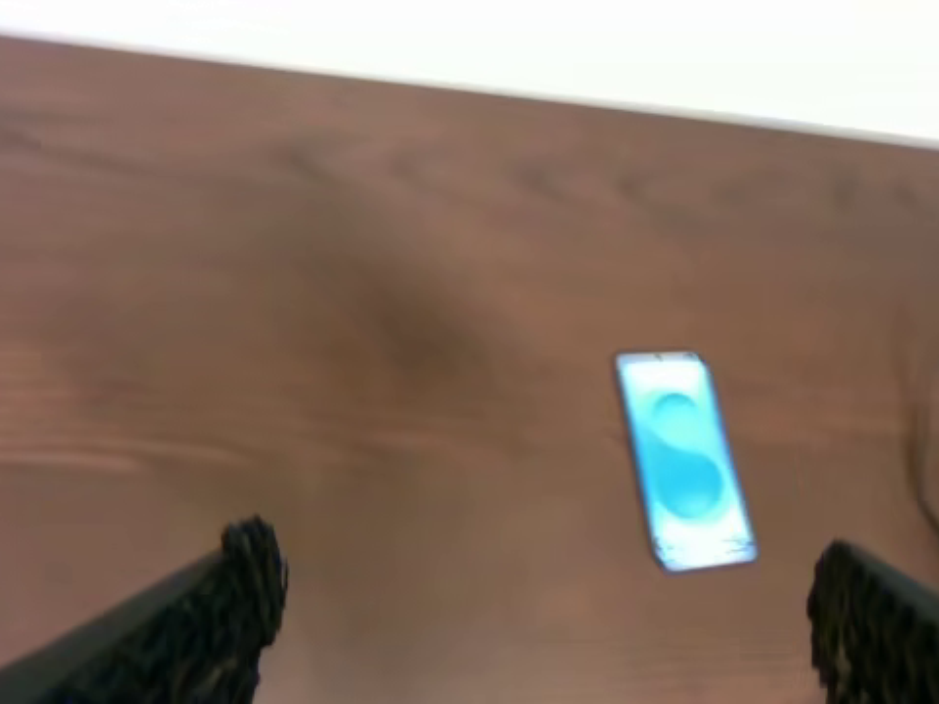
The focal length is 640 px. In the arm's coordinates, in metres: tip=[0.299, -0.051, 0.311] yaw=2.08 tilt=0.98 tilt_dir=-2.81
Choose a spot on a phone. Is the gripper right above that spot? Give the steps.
Phone: pixel (685, 460)
Going straight down, the gripper lands at: (400, 664)
Error right in the image ≈ 0.190 m
Error up in the image ≈ 0.140 m
Image right, in the arm's axes = (cos(yaw), sin(yaw)) = (cos(2.08), sin(2.08)) = (-0.487, 0.873)
Image up, in the arm's axes = (-sin(yaw), cos(yaw)) = (-0.873, -0.487)
Move = error right * image right + error up * image up = 0.190 * (-0.487, 0.873) + 0.140 * (-0.873, -0.487) = (-0.215, 0.098) m
Target = tip + move = (0.299, -0.051) + (-0.215, 0.098) = (0.084, 0.047) m
Length of the move = sqrt((-0.215)^2 + 0.098^2) = 0.236 m
Lined up (within 0.02 m)? 0.236 >= 0.02, so no
